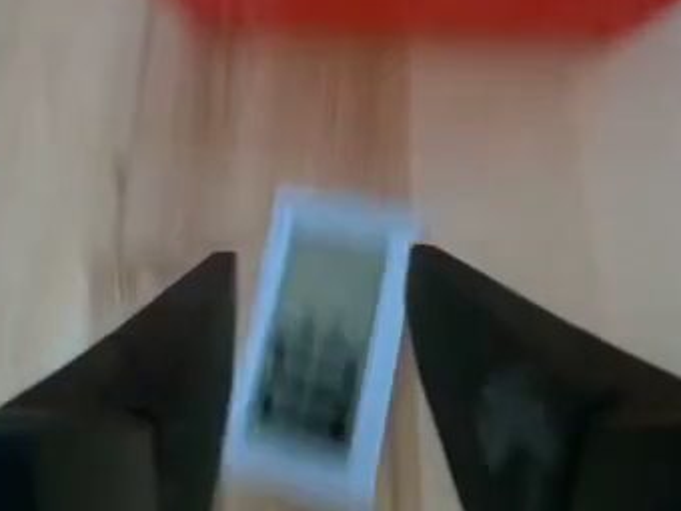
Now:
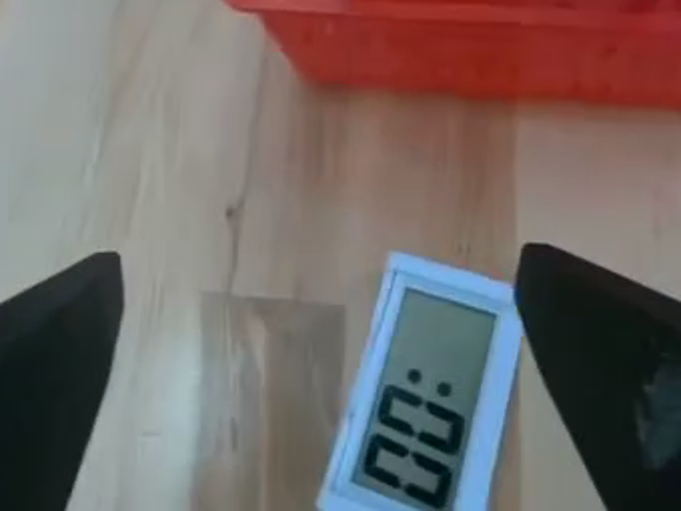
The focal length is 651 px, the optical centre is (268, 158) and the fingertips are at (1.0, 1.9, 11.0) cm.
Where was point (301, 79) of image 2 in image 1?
[188, 21]
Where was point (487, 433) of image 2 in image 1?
[381, 369]
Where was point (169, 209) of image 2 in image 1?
[52, 166]
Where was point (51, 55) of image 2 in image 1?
out of view
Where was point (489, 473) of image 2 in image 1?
[385, 410]
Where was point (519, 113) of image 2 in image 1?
[413, 49]
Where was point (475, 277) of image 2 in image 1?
[365, 215]
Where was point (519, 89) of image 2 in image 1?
[407, 21]
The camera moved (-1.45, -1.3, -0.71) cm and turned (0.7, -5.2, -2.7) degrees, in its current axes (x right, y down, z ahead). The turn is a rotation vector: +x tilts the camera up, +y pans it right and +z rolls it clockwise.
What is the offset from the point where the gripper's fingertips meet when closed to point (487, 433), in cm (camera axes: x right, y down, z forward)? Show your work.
In image 1: (381, 369)
Lens distortion: small
Corrected for the turn = (381, 369) rotated by (-0.7, 5.2, 2.7) degrees = (433, 389)
Parallax in x = 433 − 487 = -54 px
Pixels from centre = 433 − 268 = 165 px
Depth = (focal length × move right − pixels from centre × move ahead) / parallax = (651 × (-1.45) − 165 × (-0.71)) / (-54) = (-943.95 − (-117.15)) / (-54) = -826.8 / (-54) = 15.3 cm
Right of the camera = (x − centre x) × depth / focal length = (487 − 268) × 15.3 / 651 = 5.1 cm
Down from the camera = (y − centre y) × depth / focal length = (433 − 158) × 15.3 / 651 = 6.5 cm
From the fingertips = (right, down, depth) − fingertips = (5.1, 6.5, 15.3) − (1.0, 1.9, 11.0) = (4.1, 4.6, 4.3) cm
Between the fingers? no
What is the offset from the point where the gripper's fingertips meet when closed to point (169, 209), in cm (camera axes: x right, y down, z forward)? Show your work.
In image 1: (52, 166)
Lens distortion: small
Corrected for the turn = (52, 166) rotated by (-0.7, 5.2, 2.7) degrees = (115, 165)
Parallax in x = 115 − 169 = -54 px
Pixels from centre = 115 − 268 = -153 px
Depth = (focal length × move right − pixels from centre × move ahead) / parallax = (651 × (-1.45) − (-153) × (-0.71)) / (-54) = (-943.95 − 108.63) / (-54) = -1052.58 / (-54) = 19.5 cm
Right of the camera = (x − centre x) × depth / focal length = (169 − 268) × 19.5 / 651 = -3.0 cm
Down from the camera = (y − centre y) × depth / focal length = (209 − 158) × 19.5 / 651 = 1.5 cm
From the fingertips = (right, down, depth) − fingertips = (-3.0, 1.5, 19.5) − (1.0, 1.9, 11.0) = (-4.0, -0.4, 8.5) cm
Between the fingers? no
